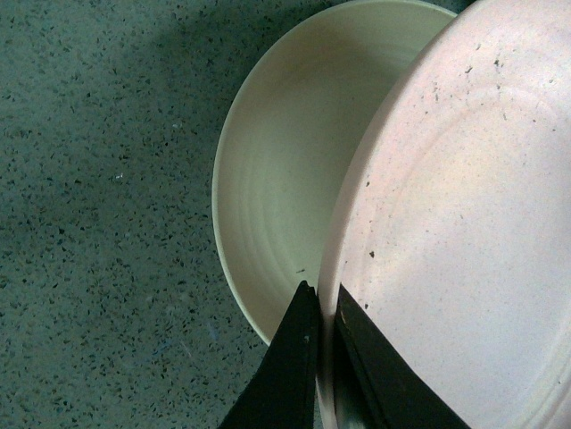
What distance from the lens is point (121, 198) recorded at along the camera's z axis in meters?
0.185

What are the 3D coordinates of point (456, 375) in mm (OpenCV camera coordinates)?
(68, 61, 139)

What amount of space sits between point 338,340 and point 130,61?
182mm

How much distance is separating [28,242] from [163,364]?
92mm

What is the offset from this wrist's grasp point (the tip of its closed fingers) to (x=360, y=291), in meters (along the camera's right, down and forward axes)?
(0.016, 0.002, 0.015)

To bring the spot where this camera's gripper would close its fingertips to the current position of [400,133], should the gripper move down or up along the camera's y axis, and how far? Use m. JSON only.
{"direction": "up", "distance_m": 0.048}

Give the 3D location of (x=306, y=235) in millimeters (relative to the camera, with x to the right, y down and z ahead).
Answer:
(12, 9, 204)

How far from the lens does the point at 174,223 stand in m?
0.192

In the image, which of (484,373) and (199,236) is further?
(199,236)

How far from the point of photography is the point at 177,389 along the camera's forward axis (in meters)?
0.192

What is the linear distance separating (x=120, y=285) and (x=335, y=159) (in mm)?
137

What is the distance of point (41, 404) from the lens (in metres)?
0.175

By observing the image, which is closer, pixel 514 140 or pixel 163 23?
pixel 514 140

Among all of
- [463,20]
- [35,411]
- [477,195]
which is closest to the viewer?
[463,20]

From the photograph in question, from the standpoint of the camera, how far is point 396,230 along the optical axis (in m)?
0.121

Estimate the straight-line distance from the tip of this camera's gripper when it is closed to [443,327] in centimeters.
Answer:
6.3

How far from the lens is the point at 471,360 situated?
0.466 ft

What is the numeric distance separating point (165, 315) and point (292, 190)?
97 millimetres

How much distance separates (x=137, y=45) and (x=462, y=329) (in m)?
0.207

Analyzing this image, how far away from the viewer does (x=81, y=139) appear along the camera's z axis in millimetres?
181

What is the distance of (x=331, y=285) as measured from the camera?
86 mm

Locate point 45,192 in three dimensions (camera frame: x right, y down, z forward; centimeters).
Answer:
(-12.0, -1.4, 17.6)

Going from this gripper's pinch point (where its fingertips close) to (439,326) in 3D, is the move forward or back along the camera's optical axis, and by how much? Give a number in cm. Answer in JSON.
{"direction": "forward", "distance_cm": 3.1}

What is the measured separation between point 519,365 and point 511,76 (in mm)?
122

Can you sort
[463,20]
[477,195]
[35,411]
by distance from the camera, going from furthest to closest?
[35,411] → [477,195] → [463,20]

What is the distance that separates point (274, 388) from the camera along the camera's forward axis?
6.3 centimetres

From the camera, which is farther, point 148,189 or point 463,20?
point 148,189
